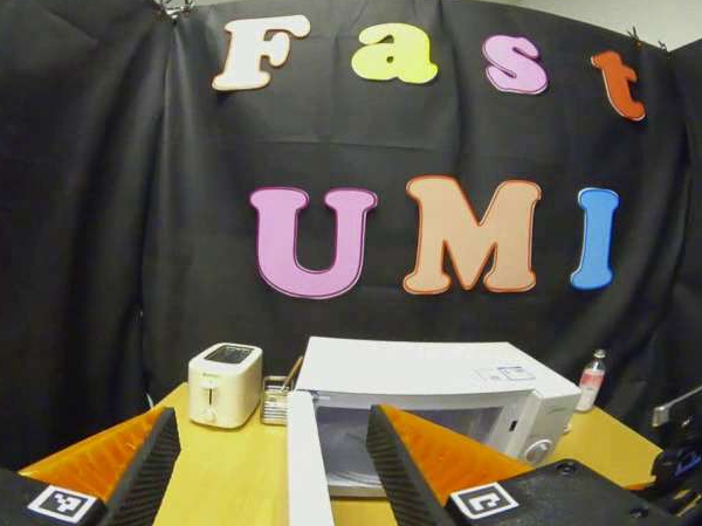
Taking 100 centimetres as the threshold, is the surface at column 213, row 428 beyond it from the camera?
No

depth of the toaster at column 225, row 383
67.9 centimetres

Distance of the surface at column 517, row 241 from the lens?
91.4 centimetres

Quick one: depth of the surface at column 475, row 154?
92.6 centimetres

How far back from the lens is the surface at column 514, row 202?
91.1 centimetres

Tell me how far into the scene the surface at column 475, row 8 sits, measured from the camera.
93.1 centimetres

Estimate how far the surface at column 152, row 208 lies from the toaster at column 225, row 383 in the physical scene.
59.5 centimetres

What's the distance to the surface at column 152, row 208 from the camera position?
92.1 centimetres

